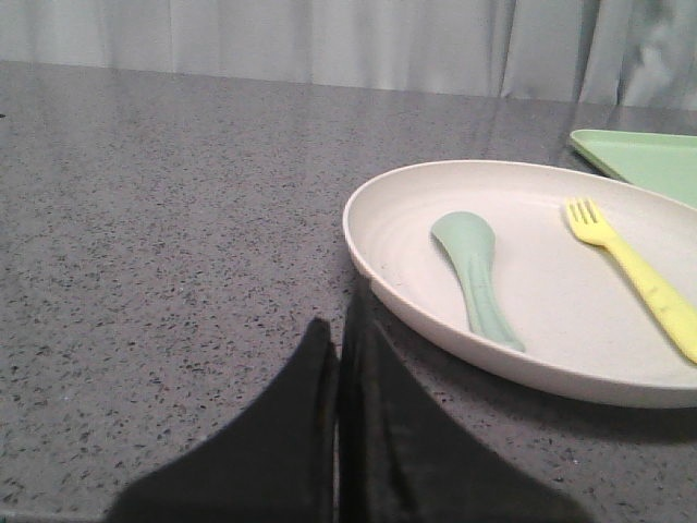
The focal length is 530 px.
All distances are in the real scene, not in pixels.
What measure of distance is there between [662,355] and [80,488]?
0.24m

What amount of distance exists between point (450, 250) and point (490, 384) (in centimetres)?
9.5

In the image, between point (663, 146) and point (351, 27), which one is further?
point (351, 27)

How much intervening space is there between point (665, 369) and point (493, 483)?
209 mm

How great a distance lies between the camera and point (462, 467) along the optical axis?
6.7 centimetres

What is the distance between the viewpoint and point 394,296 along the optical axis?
22.8 centimetres

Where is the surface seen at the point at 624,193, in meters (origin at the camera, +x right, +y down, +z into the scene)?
(0.186, -0.030, 0.363)

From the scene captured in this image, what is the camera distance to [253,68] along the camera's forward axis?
71.3cm

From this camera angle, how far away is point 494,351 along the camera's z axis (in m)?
0.20

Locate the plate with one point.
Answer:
(376, 287)

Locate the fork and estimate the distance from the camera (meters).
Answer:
(638, 274), 0.291 meters

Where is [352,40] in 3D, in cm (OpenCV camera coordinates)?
(0.4, -25.8, 70.4)

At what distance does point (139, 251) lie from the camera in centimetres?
29.4

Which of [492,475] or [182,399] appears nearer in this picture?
[492,475]

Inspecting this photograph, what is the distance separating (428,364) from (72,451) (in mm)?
135

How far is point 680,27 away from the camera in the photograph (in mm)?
702

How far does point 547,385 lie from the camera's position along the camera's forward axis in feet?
0.65

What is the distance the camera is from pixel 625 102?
2.473 feet

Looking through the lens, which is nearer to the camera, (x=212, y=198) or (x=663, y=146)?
(x=212, y=198)
